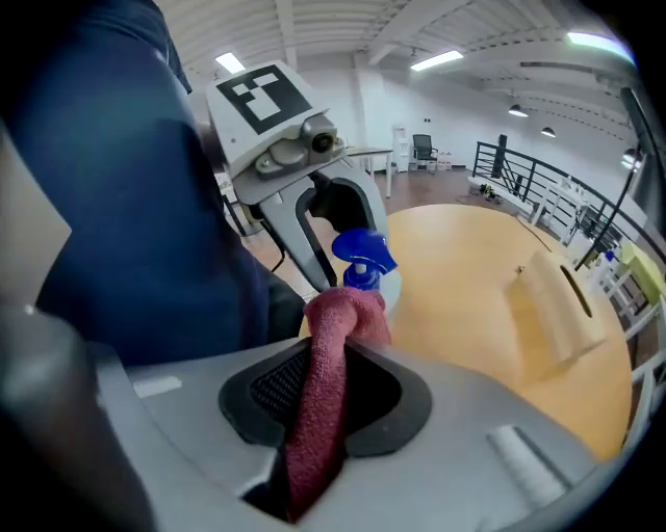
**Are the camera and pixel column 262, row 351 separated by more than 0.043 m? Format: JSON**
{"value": true}

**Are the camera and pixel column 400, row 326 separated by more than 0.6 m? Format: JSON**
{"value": false}

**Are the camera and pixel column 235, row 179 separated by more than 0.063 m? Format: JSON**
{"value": true}

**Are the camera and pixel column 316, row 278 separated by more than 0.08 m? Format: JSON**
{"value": true}

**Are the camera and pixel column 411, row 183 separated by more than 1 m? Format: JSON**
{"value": true}

